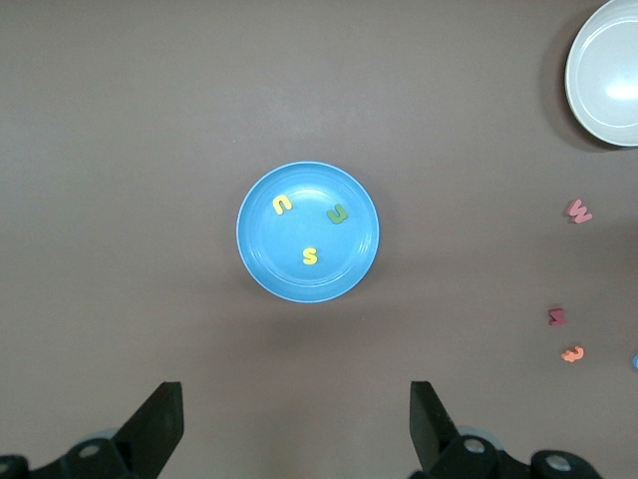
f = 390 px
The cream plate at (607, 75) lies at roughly 526 millimeters from the camera.
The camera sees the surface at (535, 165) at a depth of 551 millimeters.
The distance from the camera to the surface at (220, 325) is 577 millimeters.
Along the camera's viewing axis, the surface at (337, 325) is 581 millimeters out.
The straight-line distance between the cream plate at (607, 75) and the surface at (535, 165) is 148 millimeters.
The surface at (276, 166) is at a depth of 544 millimeters.
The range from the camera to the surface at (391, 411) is 604 millimeters.
